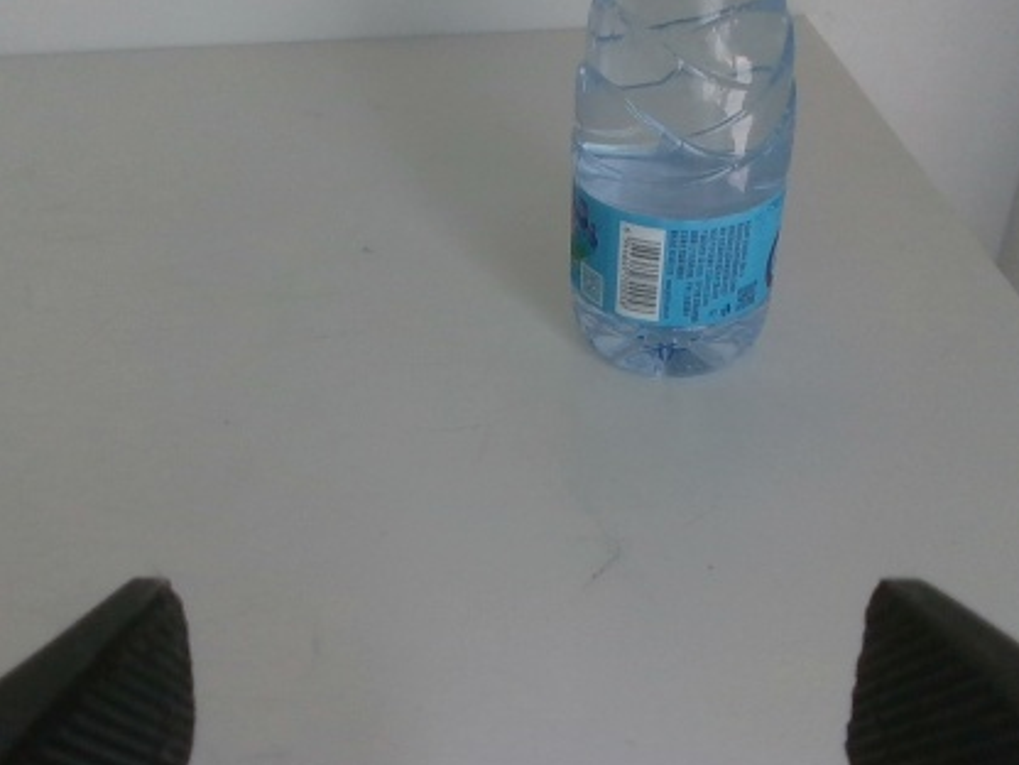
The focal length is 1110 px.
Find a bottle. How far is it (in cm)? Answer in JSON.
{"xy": [682, 136], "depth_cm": 31.3}
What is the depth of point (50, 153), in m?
0.510
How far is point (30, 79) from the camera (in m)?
0.577
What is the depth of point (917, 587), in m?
0.113
